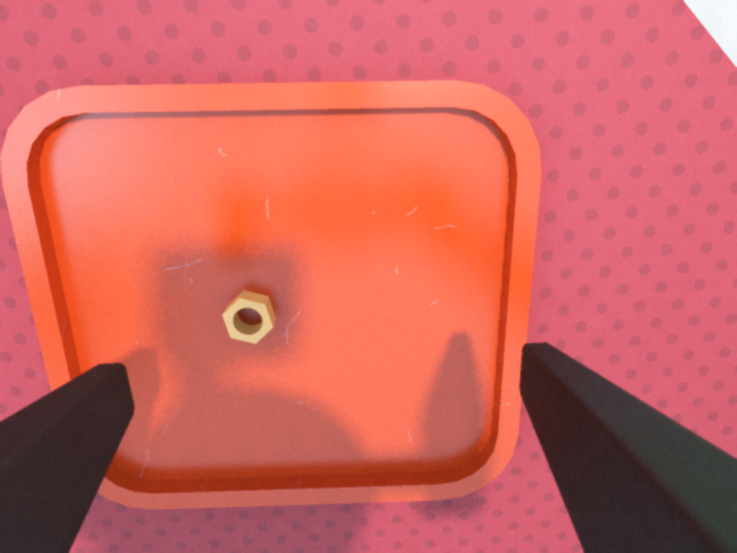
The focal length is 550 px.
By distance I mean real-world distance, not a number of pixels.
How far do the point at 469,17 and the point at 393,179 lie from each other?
2.24 inches

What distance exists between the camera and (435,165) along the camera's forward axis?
189 millimetres

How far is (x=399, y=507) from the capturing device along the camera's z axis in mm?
240

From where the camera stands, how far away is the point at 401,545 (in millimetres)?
247

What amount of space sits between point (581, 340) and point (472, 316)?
0.05m

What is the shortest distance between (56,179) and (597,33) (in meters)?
0.19

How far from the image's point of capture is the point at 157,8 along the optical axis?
0.17m

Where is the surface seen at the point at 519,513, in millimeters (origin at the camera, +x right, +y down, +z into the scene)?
(67, 106, 243)

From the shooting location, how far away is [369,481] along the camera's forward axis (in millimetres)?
226

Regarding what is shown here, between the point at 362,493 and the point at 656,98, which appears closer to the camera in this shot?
the point at 656,98

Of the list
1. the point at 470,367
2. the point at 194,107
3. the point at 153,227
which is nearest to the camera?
the point at 194,107

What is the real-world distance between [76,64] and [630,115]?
0.19 metres

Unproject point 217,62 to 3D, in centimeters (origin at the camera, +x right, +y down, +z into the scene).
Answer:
(-4.9, -7.0, 17.9)

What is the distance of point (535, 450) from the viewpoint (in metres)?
0.23

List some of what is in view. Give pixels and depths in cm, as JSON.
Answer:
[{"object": "tray", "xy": [339, 255], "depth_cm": 19.8}, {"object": "nut", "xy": [245, 329], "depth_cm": 20.2}]

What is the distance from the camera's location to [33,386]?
0.22m

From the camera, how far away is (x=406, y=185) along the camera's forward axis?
0.626 feet

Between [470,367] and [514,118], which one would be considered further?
[470,367]
